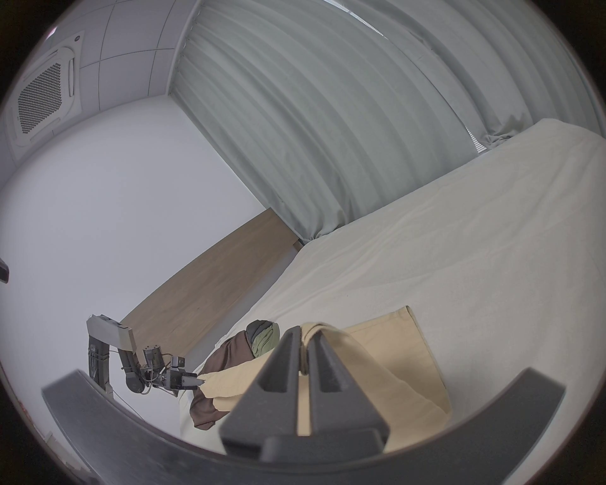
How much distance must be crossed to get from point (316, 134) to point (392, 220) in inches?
27.79

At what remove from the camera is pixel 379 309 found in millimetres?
350

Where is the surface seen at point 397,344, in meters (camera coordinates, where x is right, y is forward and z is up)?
(0.174, 0.247, -0.185)

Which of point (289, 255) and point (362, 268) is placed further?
point (289, 255)

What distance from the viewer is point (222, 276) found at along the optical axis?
102.3 centimetres

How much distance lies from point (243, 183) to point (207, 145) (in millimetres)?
587

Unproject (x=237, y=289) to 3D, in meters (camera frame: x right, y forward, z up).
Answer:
(-0.437, 1.043, -0.314)

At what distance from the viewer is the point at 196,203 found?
1123 millimetres

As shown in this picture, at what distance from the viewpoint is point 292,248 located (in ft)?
4.822

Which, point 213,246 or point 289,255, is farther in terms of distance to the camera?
point 289,255

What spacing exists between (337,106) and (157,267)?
4.780ft

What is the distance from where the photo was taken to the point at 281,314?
0.660 metres

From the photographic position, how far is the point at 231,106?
3.419 ft

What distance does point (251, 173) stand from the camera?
133.9cm

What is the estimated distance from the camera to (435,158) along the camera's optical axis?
0.666 m

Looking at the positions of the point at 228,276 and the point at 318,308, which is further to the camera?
the point at 228,276

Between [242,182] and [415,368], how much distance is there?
1643mm

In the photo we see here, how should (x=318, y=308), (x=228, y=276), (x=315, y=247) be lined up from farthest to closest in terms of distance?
1. (x=315, y=247)
2. (x=228, y=276)
3. (x=318, y=308)

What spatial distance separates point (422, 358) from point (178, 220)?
1.397m

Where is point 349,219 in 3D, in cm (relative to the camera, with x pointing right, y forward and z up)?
(34.0, 116.0, 17.3)

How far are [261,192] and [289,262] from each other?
2.170 ft

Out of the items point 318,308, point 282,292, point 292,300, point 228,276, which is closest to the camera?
point 318,308

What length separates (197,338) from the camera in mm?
782
